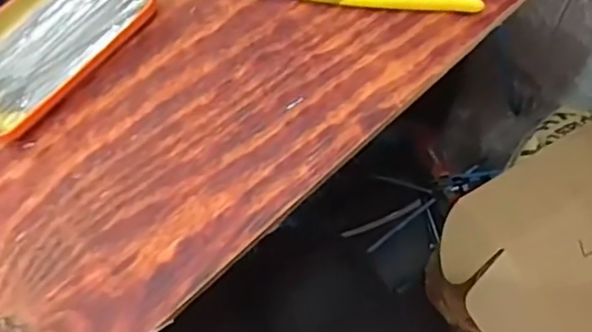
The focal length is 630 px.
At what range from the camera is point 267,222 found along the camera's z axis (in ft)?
1.382

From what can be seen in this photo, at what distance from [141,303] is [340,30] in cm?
22.8

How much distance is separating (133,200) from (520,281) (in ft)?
1.469

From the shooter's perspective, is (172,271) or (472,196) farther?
(472,196)

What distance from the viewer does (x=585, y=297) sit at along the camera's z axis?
68.0 centimetres

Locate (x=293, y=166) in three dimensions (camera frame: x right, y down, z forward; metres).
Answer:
(0.000, 0.000, 0.432)

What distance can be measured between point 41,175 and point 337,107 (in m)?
0.198

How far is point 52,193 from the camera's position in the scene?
1.461 feet

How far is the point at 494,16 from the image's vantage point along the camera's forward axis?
45.8cm

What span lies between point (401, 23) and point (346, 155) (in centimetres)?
11.3

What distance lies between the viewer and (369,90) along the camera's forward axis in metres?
0.448

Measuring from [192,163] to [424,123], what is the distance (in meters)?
0.826

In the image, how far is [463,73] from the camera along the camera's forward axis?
1.170m

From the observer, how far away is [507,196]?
727 mm

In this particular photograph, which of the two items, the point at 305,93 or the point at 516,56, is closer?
the point at 305,93

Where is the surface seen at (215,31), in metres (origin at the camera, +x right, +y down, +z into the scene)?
(-0.056, -0.100, 0.474)

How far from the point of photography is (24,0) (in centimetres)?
48.8

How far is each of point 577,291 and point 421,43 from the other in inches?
15.70

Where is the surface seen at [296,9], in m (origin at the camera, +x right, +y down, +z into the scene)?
(0.002, -0.118, 0.474)

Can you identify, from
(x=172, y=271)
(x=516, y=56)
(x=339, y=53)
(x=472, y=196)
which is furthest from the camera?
(x=516, y=56)

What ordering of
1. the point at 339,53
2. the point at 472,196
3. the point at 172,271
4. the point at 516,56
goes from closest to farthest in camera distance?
1. the point at 172,271
2. the point at 339,53
3. the point at 472,196
4. the point at 516,56

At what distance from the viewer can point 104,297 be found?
16.36 inches

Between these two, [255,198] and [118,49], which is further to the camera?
[118,49]
